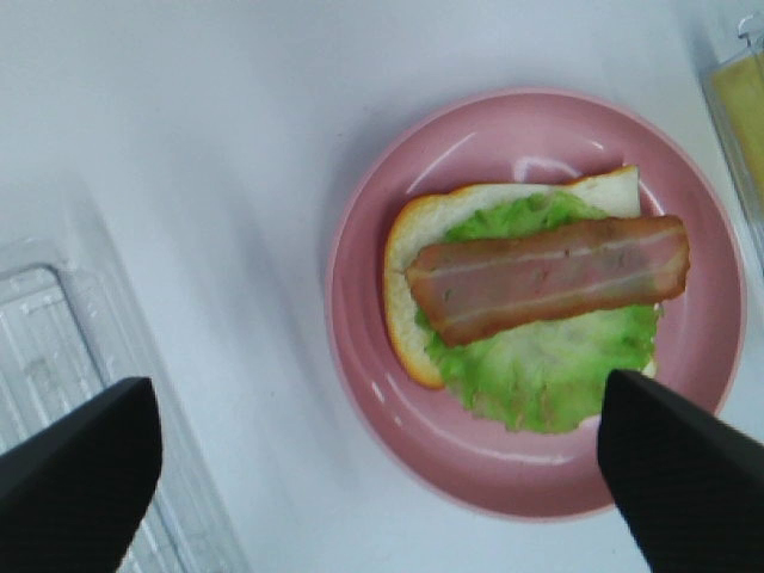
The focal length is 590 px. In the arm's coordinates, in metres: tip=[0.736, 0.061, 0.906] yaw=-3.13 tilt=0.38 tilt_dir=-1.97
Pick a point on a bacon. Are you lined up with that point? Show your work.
Bacon: pixel (479, 289)
Going straight down, the gripper lands at: (317, 316)
Offset right in the image ≈ 0.072 m
Offset up in the image ≈ 0.016 m
Image right, in the arm's axes = (cos(yaw), sin(yaw)) = (cos(-3.13), sin(-3.13)) = (-1.000, -0.012)
Image up, in the arm's axes = (-sin(yaw), cos(yaw)) = (0.012, -1.000)
Move = offset right * image right + offset up * image up = 0.072 * (-1.000, -0.012) + 0.016 * (0.012, -1.000) = (-0.072, -0.017) m
Target = tip + move = (0.736, 0.061) + (-0.072, -0.017) = (0.664, 0.044) m
Distance to move = sqrt((-0.072)^2 + (-0.017)^2) = 0.074 m
Lined up (within 0.02 m)? 0.074 >= 0.02, so no
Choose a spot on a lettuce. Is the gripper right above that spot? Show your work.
Lettuce: pixel (534, 376)
Going straight down, the gripper lands at: (317, 316)
Offset right in the image ≈ 0.102 m
Offset up in the image ≈ -0.025 m
Image right, in the arm's axes = (cos(yaw), sin(yaw)) = (cos(-3.13), sin(-3.13)) = (-1.000, -0.012)
Image up, in the arm's axes = (-sin(yaw), cos(yaw)) = (0.012, -1.000)
Move = offset right * image right + offset up * image up = 0.102 * (-1.000, -0.012) + (-0.025) * (0.012, -1.000) = (-0.102, 0.024) m
Target = tip + move = (0.736, 0.061) + (-0.102, 0.024) = (0.634, 0.085) m
Distance to move = sqrt((-0.102)^2 + 0.024^2) = 0.105 m
Lined up (within 0.02 m)? 0.105 >= 0.02, so no
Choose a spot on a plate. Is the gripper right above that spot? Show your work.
Plate: pixel (534, 136)
Going straight down, the gripper lands at: (317, 316)
Offset right in the image ≈ 0.108 m
Offset up in the image ≈ 0.092 m
Image right, in the arm's axes = (cos(yaw), sin(yaw)) = (cos(-3.13), sin(-3.13)) = (-1.000, -0.012)
Image up, in the arm's axes = (-sin(yaw), cos(yaw)) = (0.012, -1.000)
Move = offset right * image right + offset up * image up = 0.108 * (-1.000, -0.012) + 0.092 * (0.012, -1.000) = (-0.107, -0.093) m
Target = tip + move = (0.736, 0.061) + (-0.107, -0.093) = (0.629, -0.032) m
Distance to move = sqrt((-0.107)^2 + (-0.093)^2) = 0.142 m
Lined up (within 0.02 m)? 0.142 >= 0.02, so no
